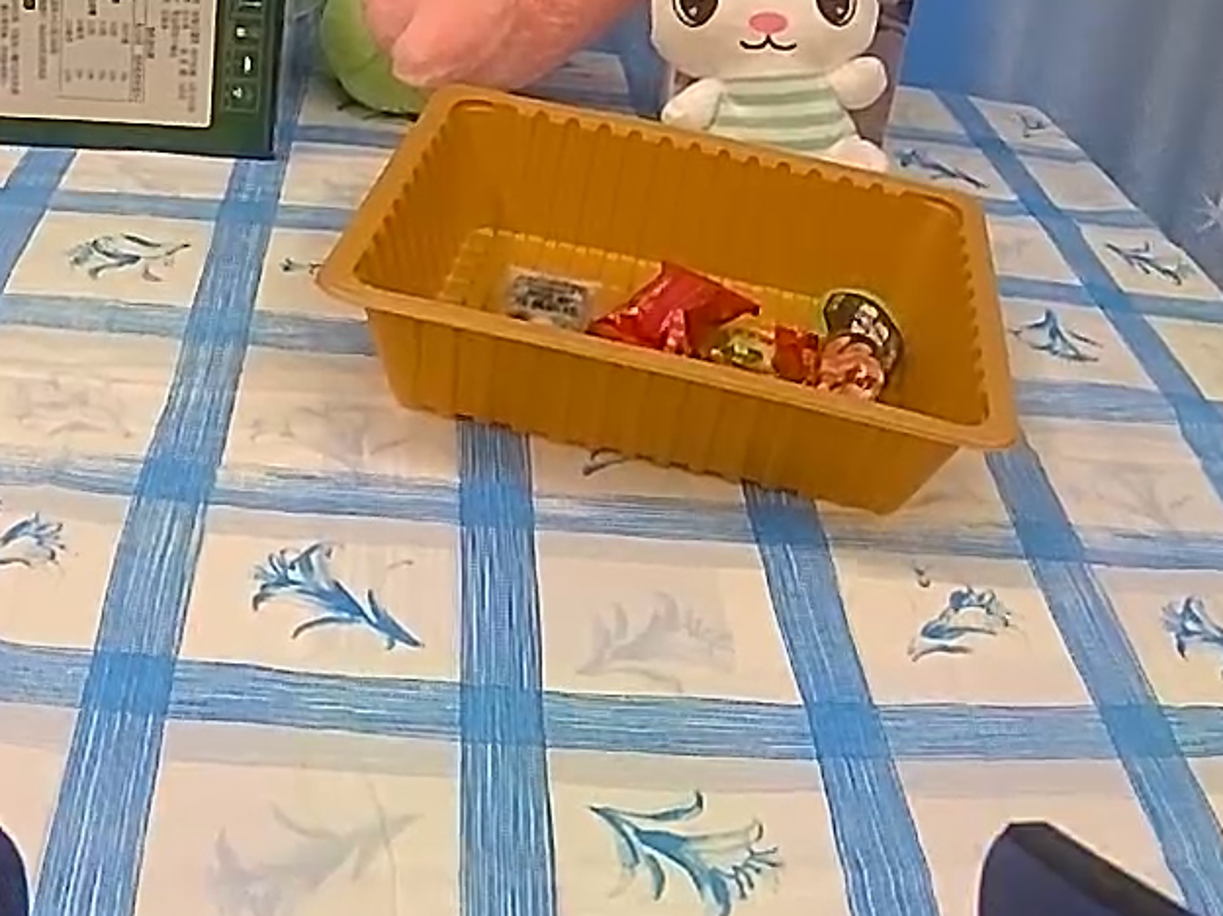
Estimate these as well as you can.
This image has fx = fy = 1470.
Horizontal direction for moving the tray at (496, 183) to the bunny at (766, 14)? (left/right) Right.
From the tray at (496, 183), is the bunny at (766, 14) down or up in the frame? Up.
